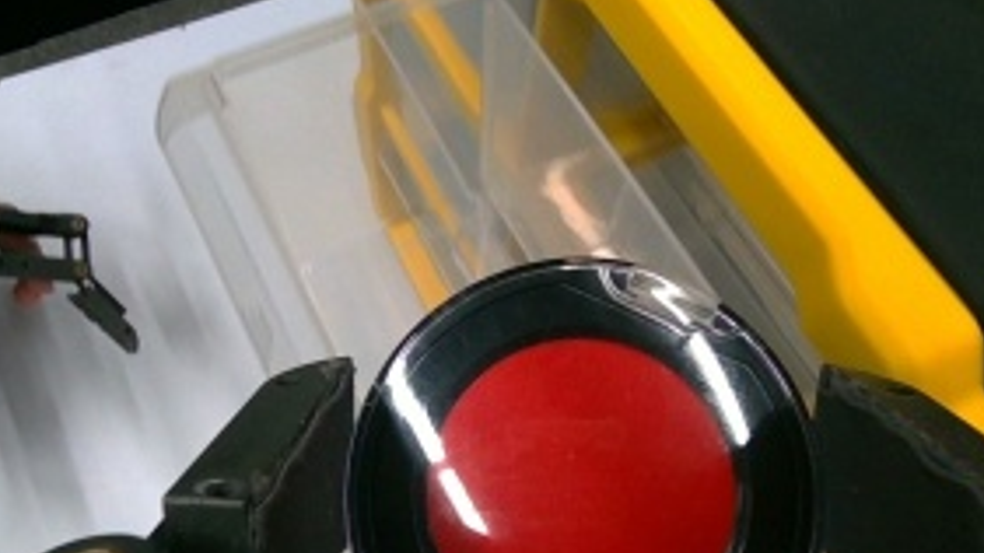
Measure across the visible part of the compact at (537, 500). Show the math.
True size ≈ 5.2 cm
Opposite edges: (348, 500), (817, 500)
Size in pixels = 817 − 348 = 469 px
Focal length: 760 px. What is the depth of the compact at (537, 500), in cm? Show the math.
Distance from the camera = focal length × true size / size in pixels = 760 × 5.2 / 469 = 8.4 cm
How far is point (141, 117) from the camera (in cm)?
50.6
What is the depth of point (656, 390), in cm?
8.4
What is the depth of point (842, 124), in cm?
14.2
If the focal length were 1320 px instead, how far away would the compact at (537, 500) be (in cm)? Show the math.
Distance from the camera = focal length × true size / size in pixels = 1320 × 5.2 / 469 = 14.6 cm
